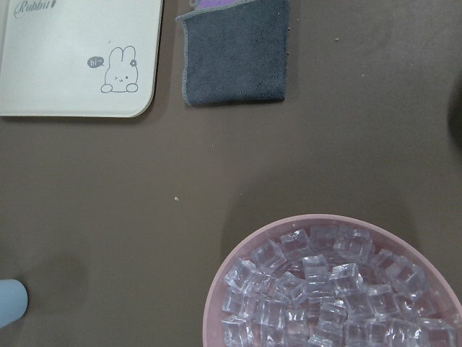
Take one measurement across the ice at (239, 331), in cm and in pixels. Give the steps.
Real span ~ 2.5 cm
Opposite edges: (224, 331), (251, 331)
Span in pixels = 251 - 224 = 27 px
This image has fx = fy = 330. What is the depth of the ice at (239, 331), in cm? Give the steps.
Distance = focal length * real span / span in pixels = 330 * 2.5 / 27 = 30.6 cm
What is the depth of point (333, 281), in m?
0.299
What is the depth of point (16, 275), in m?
0.487
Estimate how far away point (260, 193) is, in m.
0.377
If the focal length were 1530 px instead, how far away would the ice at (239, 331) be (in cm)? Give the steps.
Distance = focal length * real span / span in pixels = 1530 * 2.5 / 27 = 141.7 cm
